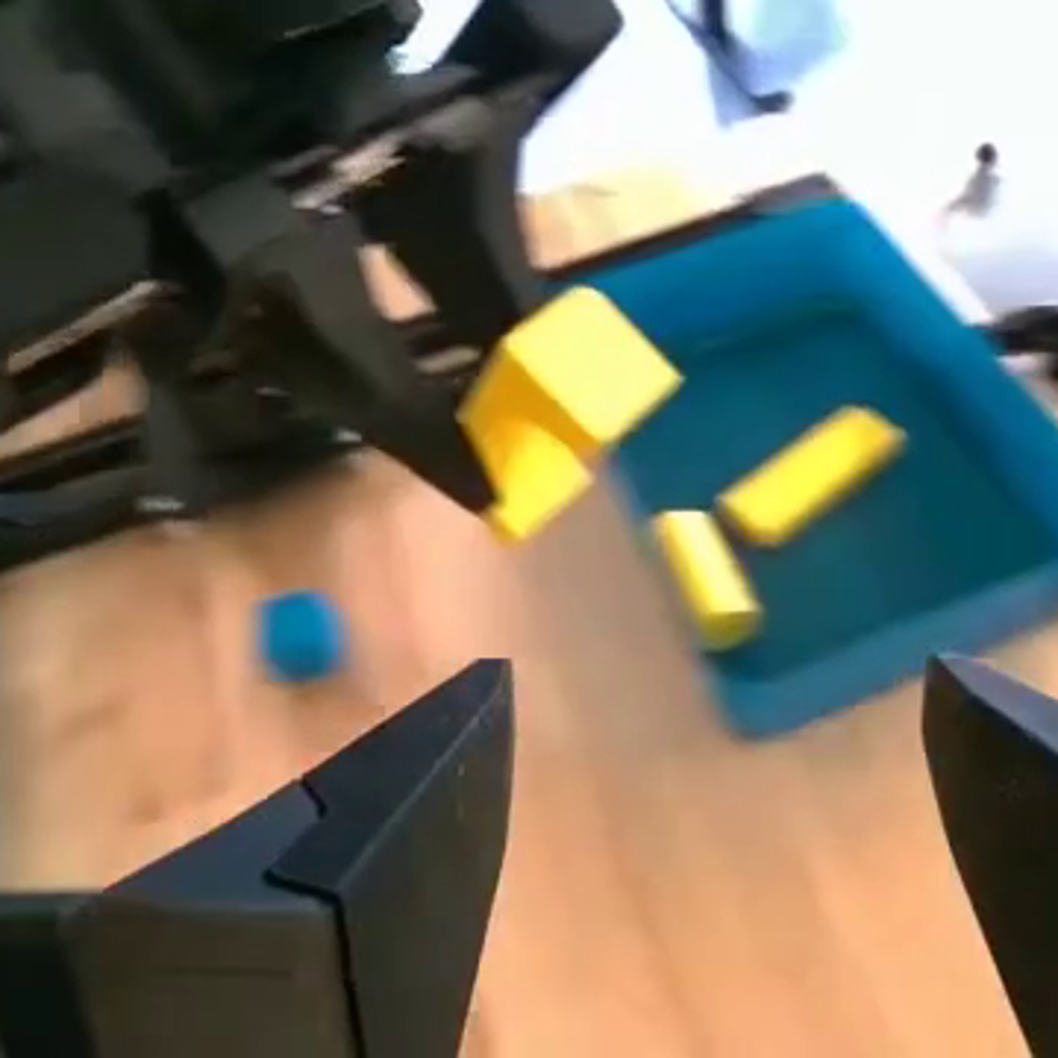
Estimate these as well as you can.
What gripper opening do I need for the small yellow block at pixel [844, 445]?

Looks like 3.6 centimetres.

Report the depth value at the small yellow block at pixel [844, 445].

Approximately 48.0 centimetres.

